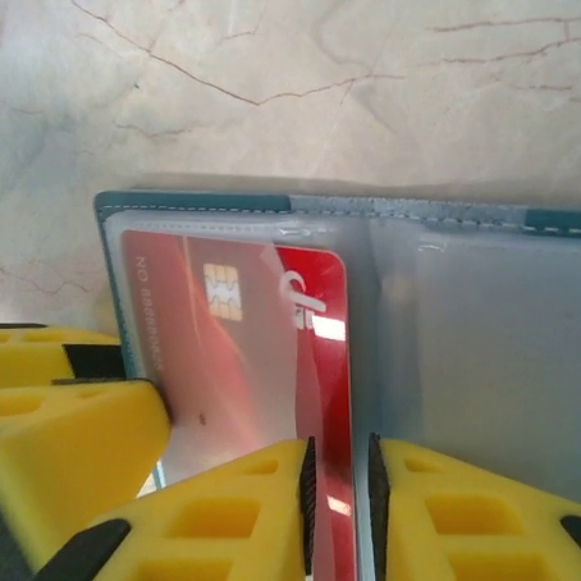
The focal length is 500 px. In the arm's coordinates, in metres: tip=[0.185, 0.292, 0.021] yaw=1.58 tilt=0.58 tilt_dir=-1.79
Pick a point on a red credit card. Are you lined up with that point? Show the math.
Red credit card: at (265, 338)
Where the gripper would land: (347, 458)
Gap right in the image ≈ -0.018 m
Gap up in the image ≈ 0.021 m
Image right, in the arm's axes = (cos(yaw), sin(yaw)) = (cos(1.58), sin(1.58)) = (-0.009, 1.000)
Image up, in the arm's axes = (-sin(yaw), cos(yaw)) = (-1.000, -0.009)
Move = gap right * image right + gap up * image up = -0.018 * (-0.009, 1.000) + 0.021 * (-1.000, -0.009) = (-0.021, -0.018) m
New position = tip + move = (0.185, 0.292) + (-0.021, -0.018) = (0.164, 0.274) m
Length of the move = sqrt((-0.021)^2 + (-0.018)^2) = 0.028 m
Lined up (within 0.02 m)? 0.028 >= 0.02, so no
